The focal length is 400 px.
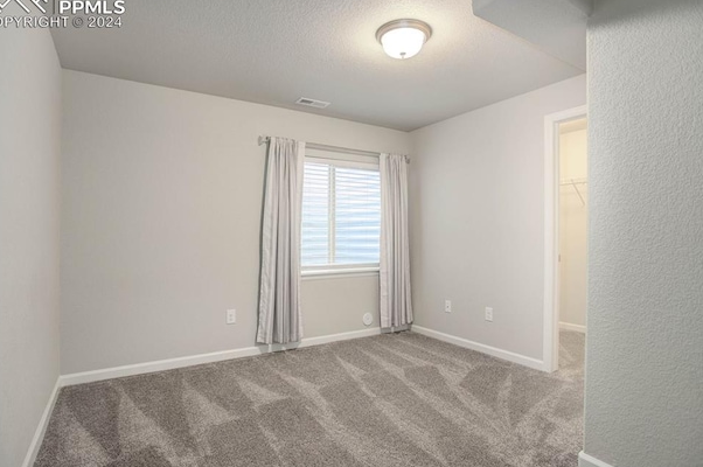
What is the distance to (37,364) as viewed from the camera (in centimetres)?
210

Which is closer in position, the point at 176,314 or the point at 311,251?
the point at 176,314

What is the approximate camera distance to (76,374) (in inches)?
114

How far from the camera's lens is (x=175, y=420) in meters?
2.33

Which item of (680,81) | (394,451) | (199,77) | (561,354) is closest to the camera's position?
(680,81)

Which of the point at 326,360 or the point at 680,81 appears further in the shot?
the point at 326,360

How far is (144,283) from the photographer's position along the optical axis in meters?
3.16

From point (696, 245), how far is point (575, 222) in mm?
3468

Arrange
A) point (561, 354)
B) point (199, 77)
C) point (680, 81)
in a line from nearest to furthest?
point (680, 81), point (199, 77), point (561, 354)

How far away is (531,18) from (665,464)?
6.56ft

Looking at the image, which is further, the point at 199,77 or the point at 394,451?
the point at 199,77

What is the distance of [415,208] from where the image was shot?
4.54 m

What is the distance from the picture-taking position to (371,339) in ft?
13.6

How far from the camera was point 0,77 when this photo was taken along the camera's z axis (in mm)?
1498

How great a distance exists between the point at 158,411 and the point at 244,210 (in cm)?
176

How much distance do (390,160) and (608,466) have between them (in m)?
3.28

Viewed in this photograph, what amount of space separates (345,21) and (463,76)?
1172 millimetres

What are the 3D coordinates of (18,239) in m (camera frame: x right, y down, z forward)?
(-1.45, 0.03, 1.73)

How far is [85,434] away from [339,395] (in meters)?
1.47

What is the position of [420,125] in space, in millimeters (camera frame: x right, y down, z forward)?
(767, -1192, 4376)

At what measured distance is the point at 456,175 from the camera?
405 centimetres

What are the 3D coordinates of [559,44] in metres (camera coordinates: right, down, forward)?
(1.09, -0.99, 2.08)

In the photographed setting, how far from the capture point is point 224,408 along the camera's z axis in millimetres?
2508
